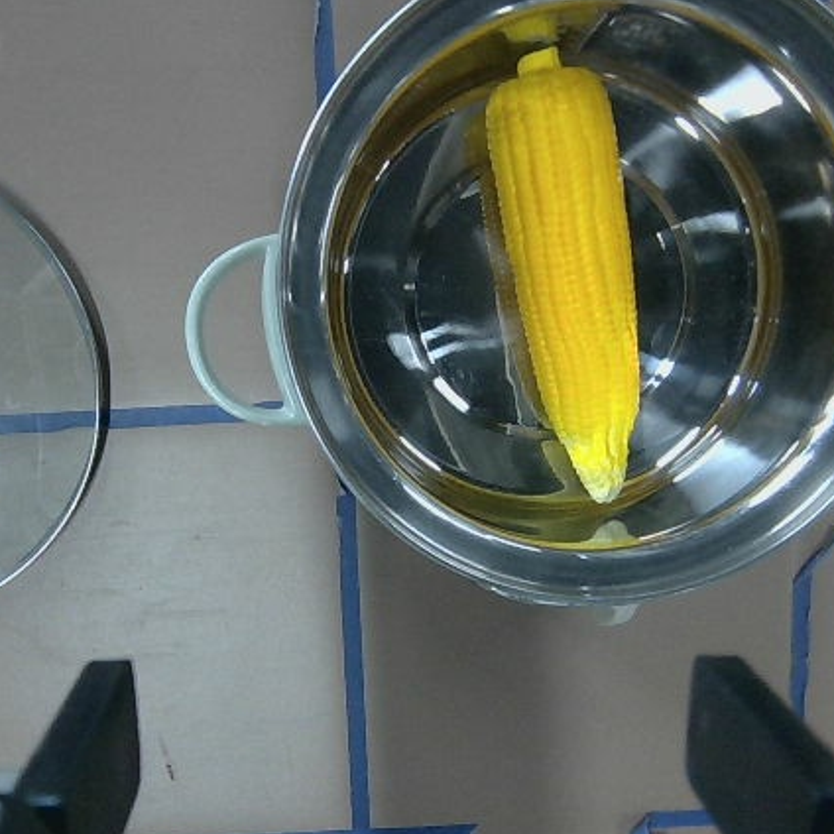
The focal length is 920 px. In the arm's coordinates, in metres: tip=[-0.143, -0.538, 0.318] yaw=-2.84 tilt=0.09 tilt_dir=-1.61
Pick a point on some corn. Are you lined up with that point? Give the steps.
Corn: pixel (549, 119)
Going straight down, the gripper lands at: (371, 506)
Error right in the picture ≈ 0.073 m
Error up in the picture ≈ 0.147 m
Picture right, in the arm's axes = (cos(yaw), sin(yaw)) = (cos(-2.84), sin(-2.84)) = (-0.955, -0.297)
Picture up, in the arm's axes = (-sin(yaw), cos(yaw)) = (0.297, -0.955)
Move = error right × picture right + error up × picture up = 0.073 × (-0.955, -0.297) + 0.147 × (0.297, -0.955) = (-0.026, -0.162) m
Target = tip + move = (-0.143, -0.538) + (-0.026, -0.162) = (-0.169, -0.700) m
Length of the move = √((-0.026)² + (-0.162)²) = 0.164 m
Lined up (within 0.02 m)? 0.164 ≥ 0.02, so no
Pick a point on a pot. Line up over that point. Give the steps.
Pot: pixel (781, 199)
Going straight down, the gripper lands at: (371, 506)
Error right in the picture ≈ 0.170 m
Error up in the picture ≈ 0.117 m
Picture right, in the arm's axes = (cos(yaw), sin(yaw)) = (cos(-2.84), sin(-2.84)) = (-0.955, -0.297)
Picture up, in the arm's axes = (-sin(yaw), cos(yaw)) = (0.297, -0.955)
Move = error right × picture right + error up × picture up = 0.170 × (-0.955, -0.297) + 0.117 × (0.297, -0.955) = (-0.128, -0.162) m
Target = tip + move = (-0.143, -0.538) + (-0.128, -0.162) = (-0.271, -0.700) m
Length of the move = √((-0.128)² + (-0.162)²) = 0.206 m
Lined up to begin with (within 0.02 m)? 0.206 ≥ 0.02, so no
